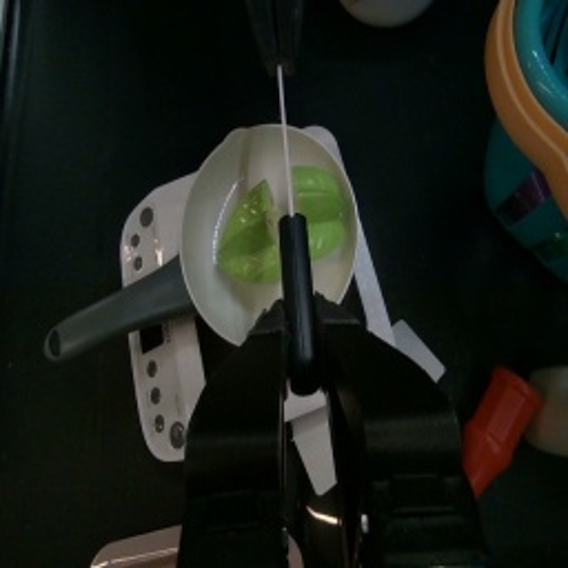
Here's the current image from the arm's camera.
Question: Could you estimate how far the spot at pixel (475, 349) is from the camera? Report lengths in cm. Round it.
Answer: 25cm

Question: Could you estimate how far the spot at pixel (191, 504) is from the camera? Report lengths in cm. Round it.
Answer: 7cm

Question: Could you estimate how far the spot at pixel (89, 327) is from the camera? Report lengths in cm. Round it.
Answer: 20cm

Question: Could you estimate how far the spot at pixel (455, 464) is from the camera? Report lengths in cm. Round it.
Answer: 7cm

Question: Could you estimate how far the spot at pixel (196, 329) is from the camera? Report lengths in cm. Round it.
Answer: 24cm

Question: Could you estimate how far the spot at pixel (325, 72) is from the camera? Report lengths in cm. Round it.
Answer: 32cm

